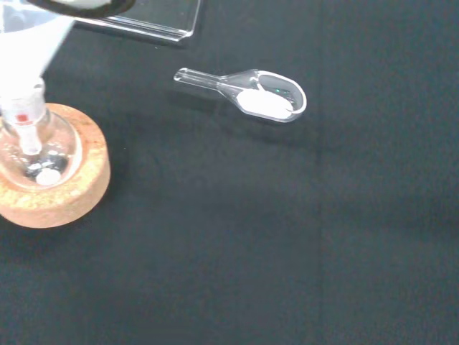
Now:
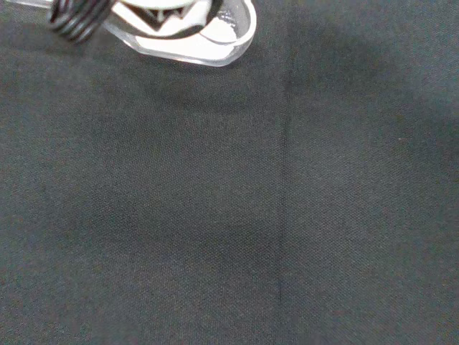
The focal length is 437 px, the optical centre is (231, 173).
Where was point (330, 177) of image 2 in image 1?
[341, 182]
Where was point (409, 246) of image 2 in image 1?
[379, 217]
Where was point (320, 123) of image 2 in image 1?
[335, 155]
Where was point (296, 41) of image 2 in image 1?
[320, 112]
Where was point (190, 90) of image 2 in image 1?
[268, 134]
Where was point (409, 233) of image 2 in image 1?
[379, 211]
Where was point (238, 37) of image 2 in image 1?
[295, 109]
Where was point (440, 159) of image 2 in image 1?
[394, 178]
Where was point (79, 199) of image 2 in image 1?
[218, 185]
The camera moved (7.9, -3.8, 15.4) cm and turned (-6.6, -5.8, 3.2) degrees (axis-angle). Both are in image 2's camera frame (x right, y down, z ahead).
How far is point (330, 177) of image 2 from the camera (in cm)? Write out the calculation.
Same point in image 1: (341, 182)
Lens distortion: small
Without the rotation = (341, 182) rotated by (6.6, 5.8, -3.2) degrees = (389, 123)
Parallax in x = 389 - 330 = 59 px
Pixels from centre = 389 - 231 = 158 px
Depth = (focal length * move right - pixels from centre * move ahead) / parallax = (437 * 7.9 - 158 * 15.4) / 59 = (3452.3 - 2433.2) / 59 = 1019.1 / 59 = 17.3 cm
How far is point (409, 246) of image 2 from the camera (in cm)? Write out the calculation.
Same point in image 1: (379, 217)
Lens distortion: small
Without the rotation = (379, 217) rotated by (6.6, 5.8, -3.2) degrees = (430, 157)
Parallax in y = 157 - 246 = -89 px
Pixels from centre = 157 - 173 = -16 px
Depth = (focal length * move down - pixels from centre * move ahead) / parallax = (437 * (-3.8) - (-16) * 15.4) / (-89) = (-1660.6 - (-246.4)) / (-89) = -1414.2 / (-89) = 15.9 cm
